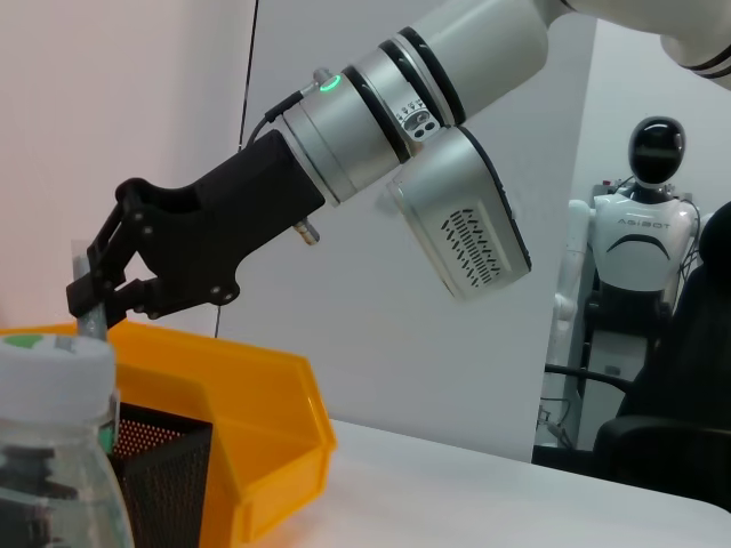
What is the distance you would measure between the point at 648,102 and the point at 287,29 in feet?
6.346

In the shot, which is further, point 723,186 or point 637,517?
point 723,186

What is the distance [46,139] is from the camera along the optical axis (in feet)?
1.906

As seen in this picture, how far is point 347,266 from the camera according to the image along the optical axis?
0.810 metres

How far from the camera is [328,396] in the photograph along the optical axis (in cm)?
82.1

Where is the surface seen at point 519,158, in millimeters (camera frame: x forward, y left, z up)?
(762, -176, 130)

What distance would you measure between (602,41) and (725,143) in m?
0.538

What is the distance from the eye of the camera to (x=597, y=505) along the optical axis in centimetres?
64.7

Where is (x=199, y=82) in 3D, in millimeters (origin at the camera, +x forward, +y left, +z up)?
(762, 172, 212)

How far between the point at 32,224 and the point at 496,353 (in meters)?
0.483

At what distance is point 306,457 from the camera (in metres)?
0.478

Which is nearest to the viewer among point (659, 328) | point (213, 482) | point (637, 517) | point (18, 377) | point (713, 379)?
point (18, 377)

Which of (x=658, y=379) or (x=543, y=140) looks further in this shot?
(x=658, y=379)

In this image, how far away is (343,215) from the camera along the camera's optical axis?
31.84 inches

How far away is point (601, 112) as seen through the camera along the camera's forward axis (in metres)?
2.432

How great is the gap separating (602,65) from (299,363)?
2251 millimetres

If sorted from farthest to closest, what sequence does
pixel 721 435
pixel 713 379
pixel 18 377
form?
pixel 713 379, pixel 721 435, pixel 18 377

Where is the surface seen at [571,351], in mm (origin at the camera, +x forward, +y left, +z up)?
(2346, -718, -250)

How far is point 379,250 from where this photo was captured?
2.624 feet

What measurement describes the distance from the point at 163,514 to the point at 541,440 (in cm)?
211.5

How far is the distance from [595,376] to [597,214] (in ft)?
1.878

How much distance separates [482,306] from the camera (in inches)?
30.52

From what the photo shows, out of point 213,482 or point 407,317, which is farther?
point 407,317
